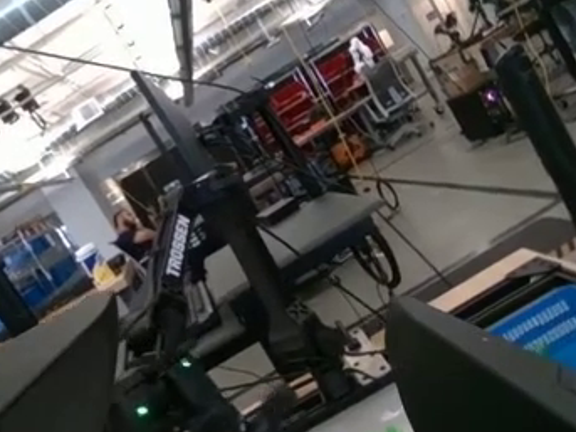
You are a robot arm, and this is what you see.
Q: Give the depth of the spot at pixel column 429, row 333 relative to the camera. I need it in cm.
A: Roughly 9.2 centimetres from the viewpoint.
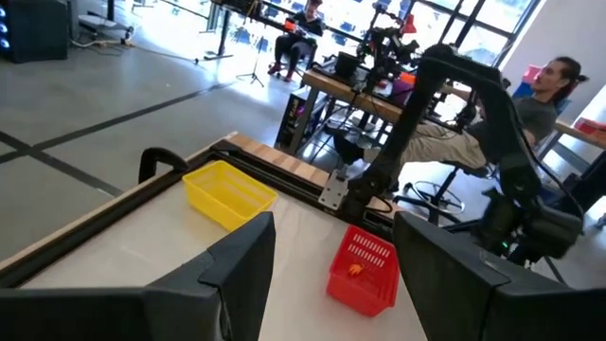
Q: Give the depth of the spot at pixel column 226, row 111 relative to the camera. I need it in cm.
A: Roughly 303.7 centimetres from the viewpoint.
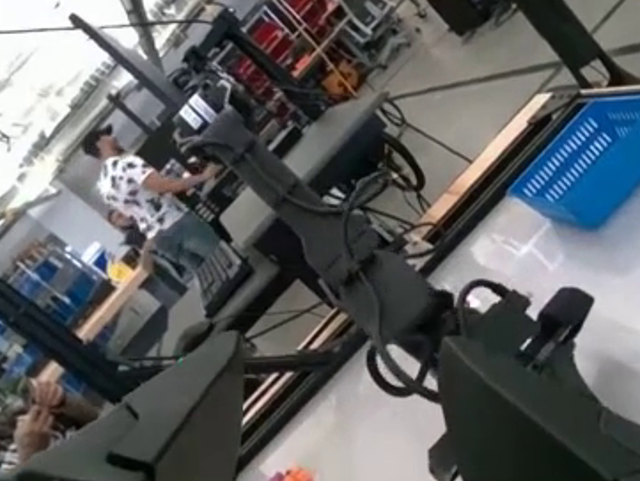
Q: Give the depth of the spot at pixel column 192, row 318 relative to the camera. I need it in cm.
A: Roughly 131.7 centimetres from the viewpoint.
